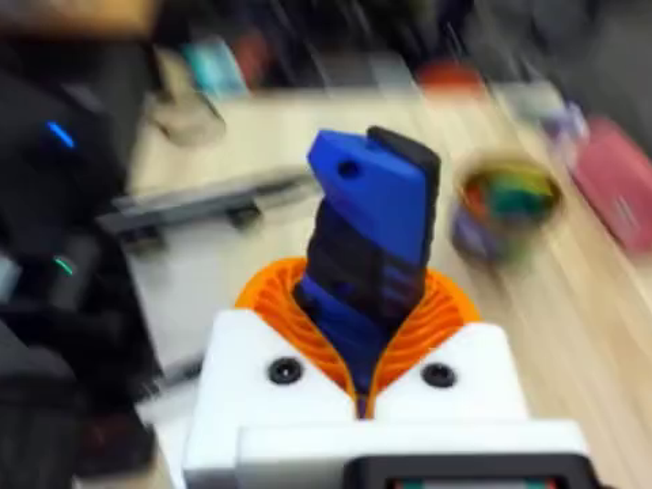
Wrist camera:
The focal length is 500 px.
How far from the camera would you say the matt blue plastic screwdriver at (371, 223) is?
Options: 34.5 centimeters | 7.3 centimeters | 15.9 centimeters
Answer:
15.9 centimeters
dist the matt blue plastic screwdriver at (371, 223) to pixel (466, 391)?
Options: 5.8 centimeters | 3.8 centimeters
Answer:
5.8 centimeters
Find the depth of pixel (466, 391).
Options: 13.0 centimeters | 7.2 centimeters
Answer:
13.0 centimeters
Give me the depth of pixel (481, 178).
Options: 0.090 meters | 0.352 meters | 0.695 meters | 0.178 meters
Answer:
0.695 meters
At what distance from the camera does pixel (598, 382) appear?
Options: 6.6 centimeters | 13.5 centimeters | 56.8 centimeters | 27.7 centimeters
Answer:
56.8 centimeters
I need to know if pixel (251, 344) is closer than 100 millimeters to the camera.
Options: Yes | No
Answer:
No
